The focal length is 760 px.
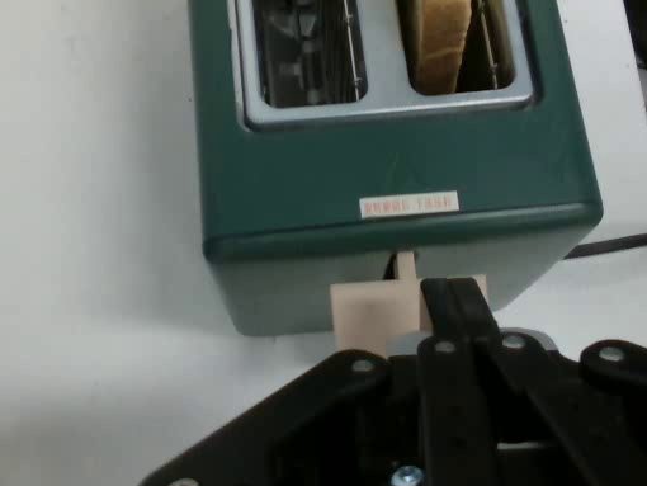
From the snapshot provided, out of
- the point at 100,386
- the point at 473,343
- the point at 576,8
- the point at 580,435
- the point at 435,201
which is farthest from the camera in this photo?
the point at 576,8

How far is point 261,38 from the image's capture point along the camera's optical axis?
26.7 centimetres

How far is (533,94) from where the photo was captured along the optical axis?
24.6 cm

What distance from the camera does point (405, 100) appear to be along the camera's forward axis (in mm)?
240

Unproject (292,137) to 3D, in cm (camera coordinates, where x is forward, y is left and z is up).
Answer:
(23.6, 1.0, 3.3)

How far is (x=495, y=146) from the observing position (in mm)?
237

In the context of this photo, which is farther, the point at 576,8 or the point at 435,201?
the point at 576,8

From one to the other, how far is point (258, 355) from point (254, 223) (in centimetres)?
16.1

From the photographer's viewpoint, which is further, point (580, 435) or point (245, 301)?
point (245, 301)

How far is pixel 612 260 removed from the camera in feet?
1.30

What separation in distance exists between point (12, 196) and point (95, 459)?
0.462ft

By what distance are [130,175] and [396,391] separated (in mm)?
287

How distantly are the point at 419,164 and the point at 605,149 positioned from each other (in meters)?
0.22

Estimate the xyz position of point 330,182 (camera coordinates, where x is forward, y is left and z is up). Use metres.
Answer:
(0.233, -0.002, 0.019)

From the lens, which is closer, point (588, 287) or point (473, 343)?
point (473, 343)

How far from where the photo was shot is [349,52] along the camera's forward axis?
0.27 meters

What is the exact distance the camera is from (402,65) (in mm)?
245

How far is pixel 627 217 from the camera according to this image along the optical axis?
401 mm

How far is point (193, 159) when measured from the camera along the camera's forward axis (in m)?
0.41

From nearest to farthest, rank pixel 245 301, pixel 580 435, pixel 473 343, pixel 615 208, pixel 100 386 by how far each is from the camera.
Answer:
1. pixel 580 435
2. pixel 473 343
3. pixel 245 301
4. pixel 100 386
5. pixel 615 208

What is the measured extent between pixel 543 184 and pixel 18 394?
0.27m

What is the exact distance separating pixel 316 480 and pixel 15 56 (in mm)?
360

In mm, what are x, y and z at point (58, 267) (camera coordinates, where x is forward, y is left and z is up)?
(388, 133, -12)
